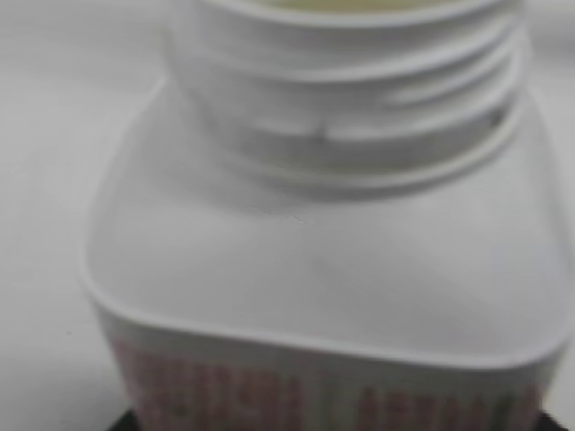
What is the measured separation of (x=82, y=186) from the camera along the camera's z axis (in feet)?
0.740

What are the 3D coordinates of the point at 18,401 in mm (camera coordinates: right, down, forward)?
(-62, 43, 161)

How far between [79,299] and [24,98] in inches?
4.46

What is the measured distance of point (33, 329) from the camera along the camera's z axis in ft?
0.583

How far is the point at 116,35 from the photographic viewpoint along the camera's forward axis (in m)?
0.318

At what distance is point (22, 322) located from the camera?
17.9 centimetres

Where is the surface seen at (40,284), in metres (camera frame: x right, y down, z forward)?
(-0.067, 0.019, 0.190)

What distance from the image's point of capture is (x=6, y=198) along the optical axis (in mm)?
217

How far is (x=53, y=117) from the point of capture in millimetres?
256

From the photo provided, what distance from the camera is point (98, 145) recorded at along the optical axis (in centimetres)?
24.5

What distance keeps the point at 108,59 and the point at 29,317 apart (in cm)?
15.0

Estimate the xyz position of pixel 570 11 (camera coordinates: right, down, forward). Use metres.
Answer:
(0.157, -0.113, 0.369)

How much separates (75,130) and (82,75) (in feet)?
0.142

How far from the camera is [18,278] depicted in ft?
0.627

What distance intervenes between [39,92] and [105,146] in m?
0.046

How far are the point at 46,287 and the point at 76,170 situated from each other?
0.182 feet

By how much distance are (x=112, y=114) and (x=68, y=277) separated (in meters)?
0.090

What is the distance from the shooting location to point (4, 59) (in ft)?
0.941
